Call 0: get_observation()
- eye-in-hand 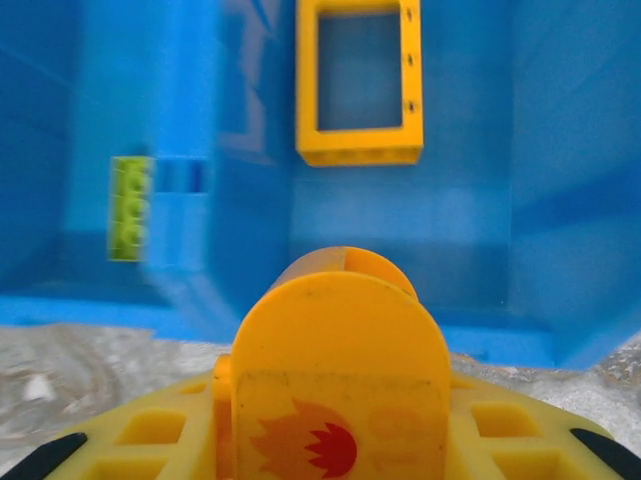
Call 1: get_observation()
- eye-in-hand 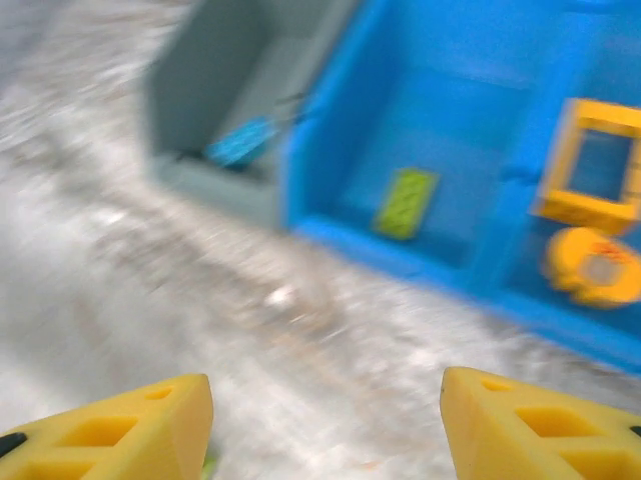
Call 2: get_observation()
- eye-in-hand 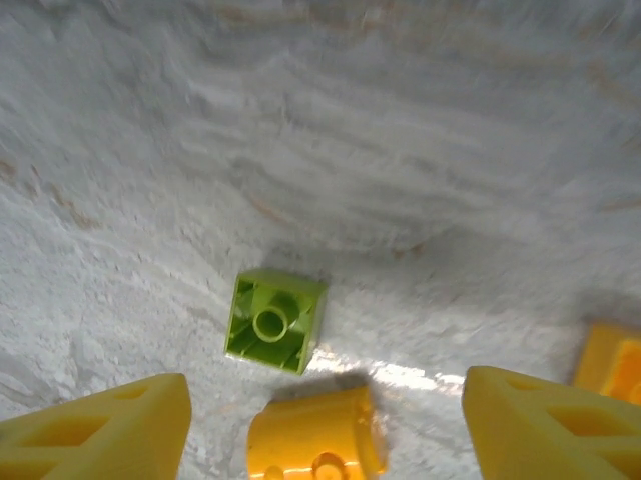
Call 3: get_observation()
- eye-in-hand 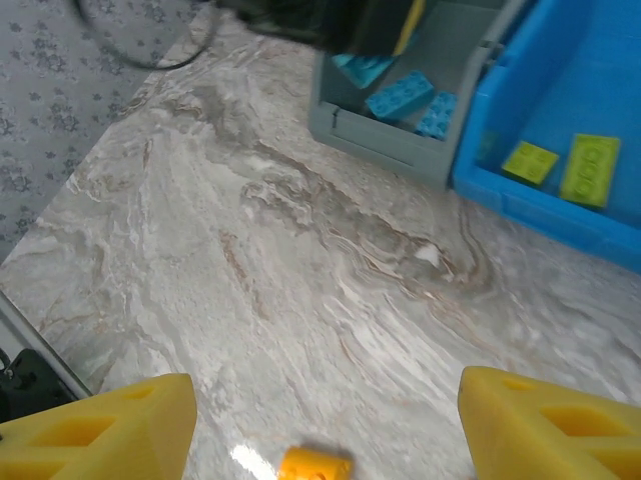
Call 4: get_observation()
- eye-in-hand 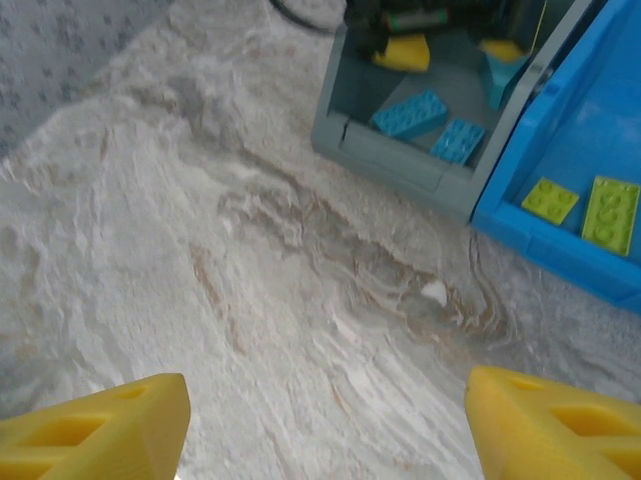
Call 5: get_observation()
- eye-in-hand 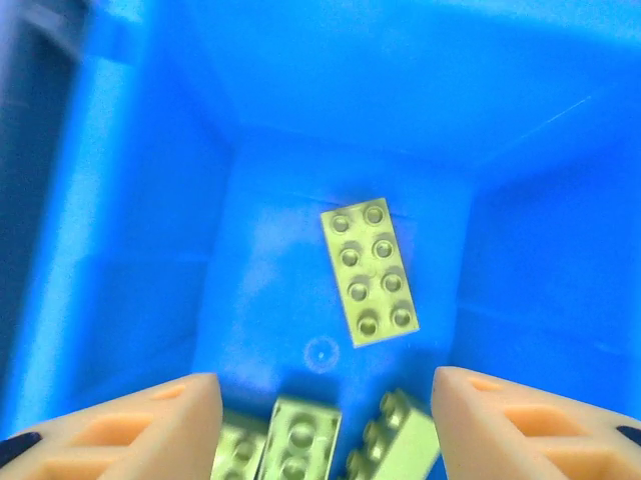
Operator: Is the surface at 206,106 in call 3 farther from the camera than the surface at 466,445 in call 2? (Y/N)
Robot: Y
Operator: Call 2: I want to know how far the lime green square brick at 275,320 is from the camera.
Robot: about 14.9 cm
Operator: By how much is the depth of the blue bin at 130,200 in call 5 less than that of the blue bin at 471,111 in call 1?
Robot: 26.6 cm
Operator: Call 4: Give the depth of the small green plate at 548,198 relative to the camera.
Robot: about 30.6 cm
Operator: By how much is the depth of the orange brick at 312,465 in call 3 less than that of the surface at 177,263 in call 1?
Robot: 10.2 cm
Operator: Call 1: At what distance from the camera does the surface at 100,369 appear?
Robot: about 36.7 cm
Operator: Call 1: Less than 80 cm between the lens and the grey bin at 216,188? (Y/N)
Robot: Y
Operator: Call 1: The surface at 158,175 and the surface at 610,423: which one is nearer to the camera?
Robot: the surface at 610,423
